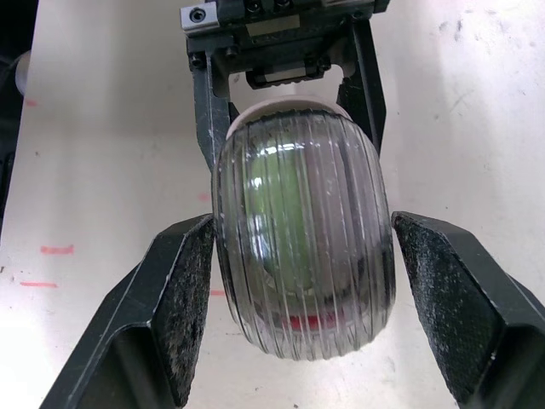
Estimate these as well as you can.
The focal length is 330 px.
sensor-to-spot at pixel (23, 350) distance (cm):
19
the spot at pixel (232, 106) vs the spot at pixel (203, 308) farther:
spot at pixel (232, 106)
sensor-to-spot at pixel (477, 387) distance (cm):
6
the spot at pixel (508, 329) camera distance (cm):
6
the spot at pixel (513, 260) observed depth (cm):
17
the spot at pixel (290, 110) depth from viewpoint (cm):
9
